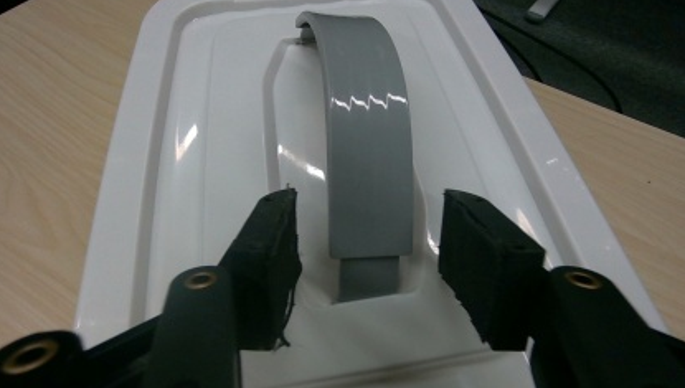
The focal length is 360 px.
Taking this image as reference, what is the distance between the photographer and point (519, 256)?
0.07 metres

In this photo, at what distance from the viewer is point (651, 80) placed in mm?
1212

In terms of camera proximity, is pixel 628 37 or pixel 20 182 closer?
pixel 20 182

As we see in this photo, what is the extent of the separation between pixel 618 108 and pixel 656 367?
142.1cm

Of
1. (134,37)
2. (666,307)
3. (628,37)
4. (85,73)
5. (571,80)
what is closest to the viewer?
(666,307)

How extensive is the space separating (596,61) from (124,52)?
4.821 feet

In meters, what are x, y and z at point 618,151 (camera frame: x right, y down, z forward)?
(0.232, -0.036, 0.302)

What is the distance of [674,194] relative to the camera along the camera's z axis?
0.919ft

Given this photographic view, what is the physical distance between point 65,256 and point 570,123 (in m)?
0.42

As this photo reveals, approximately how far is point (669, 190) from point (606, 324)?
316 mm

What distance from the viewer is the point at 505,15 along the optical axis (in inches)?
55.04

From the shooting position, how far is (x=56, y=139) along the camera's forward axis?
30.8 cm

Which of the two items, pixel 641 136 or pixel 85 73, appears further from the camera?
pixel 85 73

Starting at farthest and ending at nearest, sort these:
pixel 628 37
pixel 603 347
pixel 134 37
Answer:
pixel 628 37
pixel 134 37
pixel 603 347

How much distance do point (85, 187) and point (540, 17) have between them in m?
1.58

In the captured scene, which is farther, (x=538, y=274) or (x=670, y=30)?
(x=670, y=30)

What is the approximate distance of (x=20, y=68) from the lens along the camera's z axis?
1.158 ft

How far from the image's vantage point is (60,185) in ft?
0.93

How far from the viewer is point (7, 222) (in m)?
0.27

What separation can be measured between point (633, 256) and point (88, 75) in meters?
0.49

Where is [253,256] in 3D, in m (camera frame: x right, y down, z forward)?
(-0.017, 0.012, 0.067)

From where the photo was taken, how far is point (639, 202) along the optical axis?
277mm

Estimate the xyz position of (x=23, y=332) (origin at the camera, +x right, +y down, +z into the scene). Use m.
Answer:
(-0.205, 0.089, 0.228)
